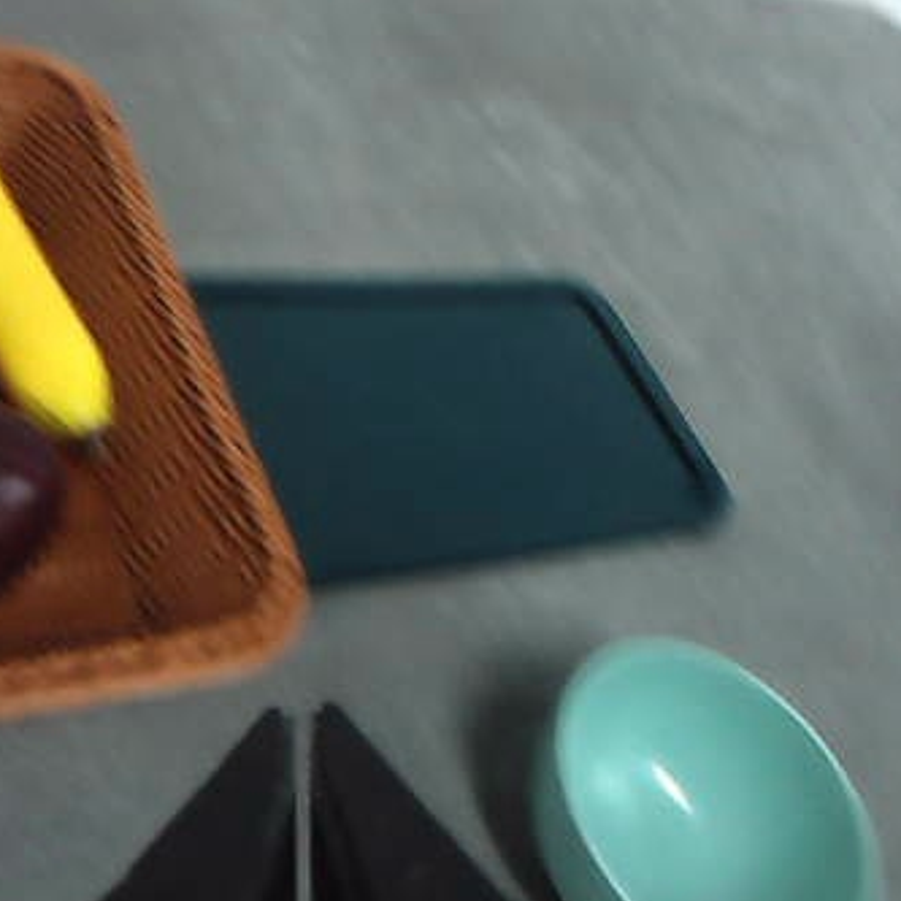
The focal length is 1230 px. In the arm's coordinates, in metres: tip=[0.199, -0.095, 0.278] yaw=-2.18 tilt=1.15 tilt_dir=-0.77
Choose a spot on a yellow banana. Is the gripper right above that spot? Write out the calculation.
Yellow banana: pixel (28, 331)
Where the gripper would land: below the picture
Error right in the picture ≈ -0.035 m
Error up in the picture ≈ 0.266 m
Picture right, in the arm's axes = (cos(yaw), sin(yaw)) = (cos(-2.18), sin(-2.18)) = (-0.572, -0.820)
Picture up, in the arm's axes = (-sin(yaw), cos(yaw)) = (0.820, -0.572)
Move = error right * picture right + error up * picture up = -0.035 * (-0.572, -0.820) + 0.266 * (0.820, -0.572) = (0.238, -0.123) m
Goal = tip + move = (0.199, -0.095) + (0.238, -0.123) = (0.437, -0.218) m
Length of the move = sqrt(0.238^2 + (-0.123)^2) = 0.268 m
Lined up (within 0.02 m)? 0.268 >= 0.02, so no
